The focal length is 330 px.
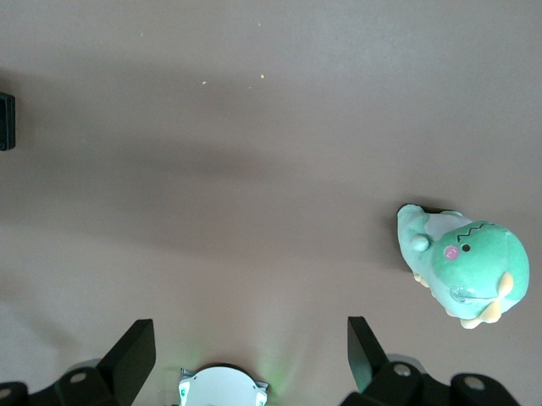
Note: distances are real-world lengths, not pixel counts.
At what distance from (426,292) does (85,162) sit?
2.013ft

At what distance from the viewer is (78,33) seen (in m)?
0.432

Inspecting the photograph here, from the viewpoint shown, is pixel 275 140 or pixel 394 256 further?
pixel 394 256

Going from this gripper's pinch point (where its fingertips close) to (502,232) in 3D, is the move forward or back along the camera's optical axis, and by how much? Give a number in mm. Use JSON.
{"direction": "forward", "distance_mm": 203}

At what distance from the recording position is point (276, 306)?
0.610m

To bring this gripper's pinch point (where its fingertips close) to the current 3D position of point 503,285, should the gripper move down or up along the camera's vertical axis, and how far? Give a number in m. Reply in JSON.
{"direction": "down", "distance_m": 0.029}

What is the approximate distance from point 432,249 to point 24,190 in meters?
0.630

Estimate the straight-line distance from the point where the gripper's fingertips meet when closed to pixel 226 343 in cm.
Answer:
54.3

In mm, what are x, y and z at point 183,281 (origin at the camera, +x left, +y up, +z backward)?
(163, -140, -594)

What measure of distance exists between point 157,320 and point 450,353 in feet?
1.906

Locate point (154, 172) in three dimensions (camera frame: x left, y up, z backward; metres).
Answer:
(0.185, 0.049, -0.510)

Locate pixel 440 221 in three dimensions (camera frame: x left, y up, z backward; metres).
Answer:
(-0.234, -0.024, -0.454)

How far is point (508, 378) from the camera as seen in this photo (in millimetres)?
665

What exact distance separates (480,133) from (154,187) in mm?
494

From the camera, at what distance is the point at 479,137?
468mm

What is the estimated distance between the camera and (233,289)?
59.7 centimetres

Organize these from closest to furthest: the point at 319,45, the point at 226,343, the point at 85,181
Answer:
the point at 319,45 → the point at 85,181 → the point at 226,343

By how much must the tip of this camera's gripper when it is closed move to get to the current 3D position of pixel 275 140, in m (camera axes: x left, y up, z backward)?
(-0.015, 0.153, -0.318)

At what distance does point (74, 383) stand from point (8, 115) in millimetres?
520

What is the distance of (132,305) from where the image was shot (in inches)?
24.51

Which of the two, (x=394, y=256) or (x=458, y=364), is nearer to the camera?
(x=394, y=256)

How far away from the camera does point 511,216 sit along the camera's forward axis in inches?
20.34

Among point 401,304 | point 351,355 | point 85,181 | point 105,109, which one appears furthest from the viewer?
point 401,304

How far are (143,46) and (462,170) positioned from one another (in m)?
0.489

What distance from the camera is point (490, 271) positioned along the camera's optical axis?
35.9 cm

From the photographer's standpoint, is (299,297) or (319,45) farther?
(299,297)

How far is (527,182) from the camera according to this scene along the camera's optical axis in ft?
1.617
